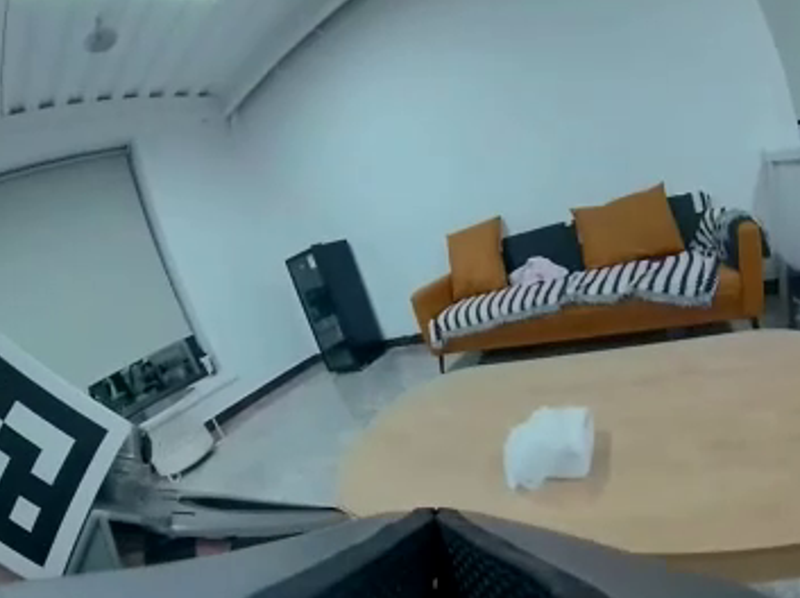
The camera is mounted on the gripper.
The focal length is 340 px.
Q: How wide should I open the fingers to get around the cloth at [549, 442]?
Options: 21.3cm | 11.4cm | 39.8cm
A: 11.4cm
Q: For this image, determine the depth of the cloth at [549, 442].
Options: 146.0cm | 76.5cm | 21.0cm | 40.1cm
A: 40.1cm
